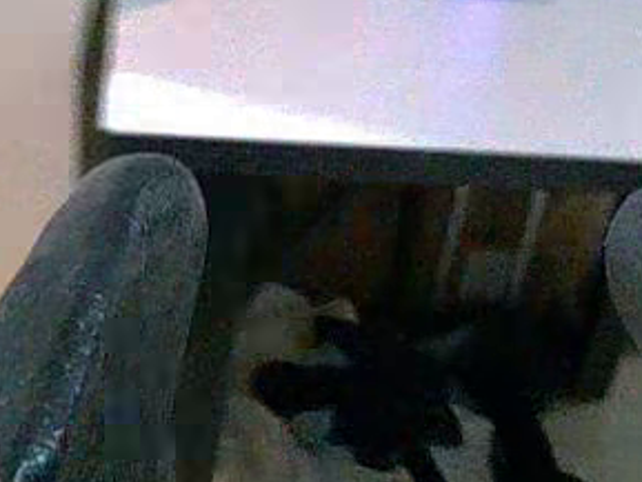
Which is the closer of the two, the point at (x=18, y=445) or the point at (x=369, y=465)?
The point at (x=18, y=445)
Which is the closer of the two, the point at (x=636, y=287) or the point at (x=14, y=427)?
The point at (x=14, y=427)
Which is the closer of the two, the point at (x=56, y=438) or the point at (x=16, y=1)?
The point at (x=56, y=438)
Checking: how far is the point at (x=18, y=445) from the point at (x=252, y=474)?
About 32.1 inches
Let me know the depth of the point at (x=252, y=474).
About 33.5 inches
